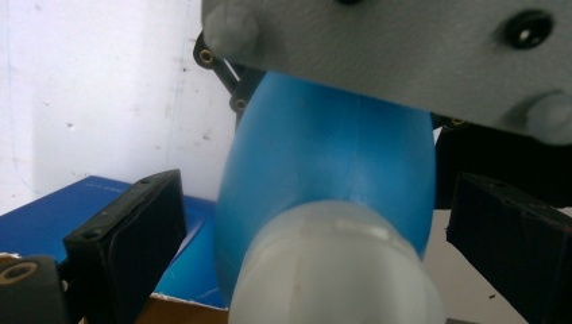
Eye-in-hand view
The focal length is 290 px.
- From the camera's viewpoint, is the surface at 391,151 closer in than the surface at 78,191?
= Yes.
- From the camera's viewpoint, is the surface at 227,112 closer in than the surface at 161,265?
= No.
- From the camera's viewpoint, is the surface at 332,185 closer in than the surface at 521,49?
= No.
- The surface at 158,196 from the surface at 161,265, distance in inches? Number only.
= 0.9
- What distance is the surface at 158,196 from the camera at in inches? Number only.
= 3.8
